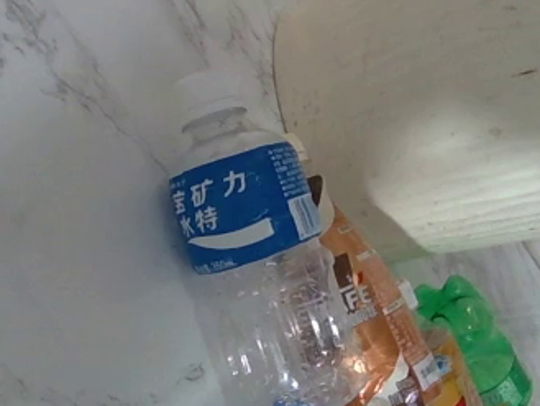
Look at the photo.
Pick the item nearer the photo's right edge: the green bottle near 457,308 or the blue label near 245,207? Answer: The green bottle.
Cutting a taut straight cable from the camera to each object, which object, the blue label near 245,207 or the green bottle near 457,308, gets the shorter cable? Answer: The blue label.
A pointer held at the blue label near 245,207 should indicate the green bottle near 457,308. Which way in the image does it aim horizontally, right or left? Answer: Right.
